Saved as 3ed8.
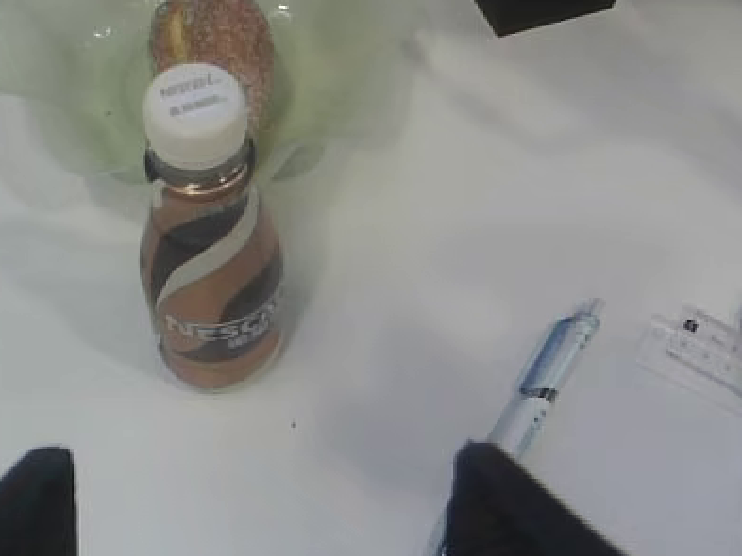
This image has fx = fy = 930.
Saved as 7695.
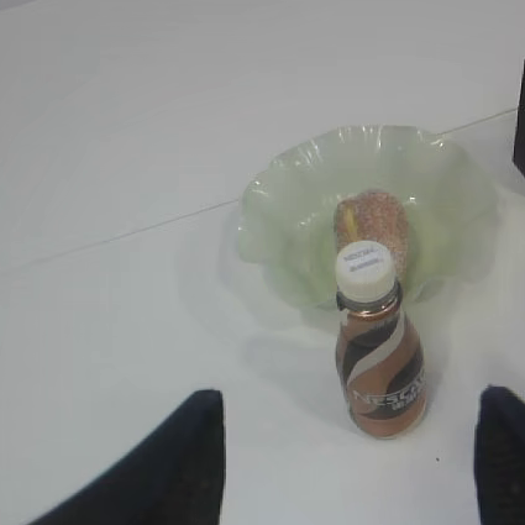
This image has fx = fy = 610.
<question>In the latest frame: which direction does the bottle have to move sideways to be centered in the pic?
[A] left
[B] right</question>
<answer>[A] left</answer>
